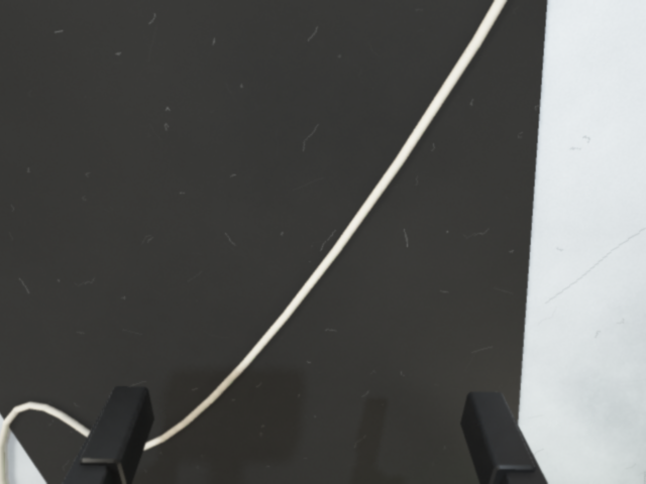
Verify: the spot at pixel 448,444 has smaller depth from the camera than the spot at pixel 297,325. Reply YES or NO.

NO

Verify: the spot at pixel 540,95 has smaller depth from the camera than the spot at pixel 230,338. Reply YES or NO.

YES

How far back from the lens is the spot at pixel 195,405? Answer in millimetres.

235

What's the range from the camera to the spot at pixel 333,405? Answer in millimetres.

235

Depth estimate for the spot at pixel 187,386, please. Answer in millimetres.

229

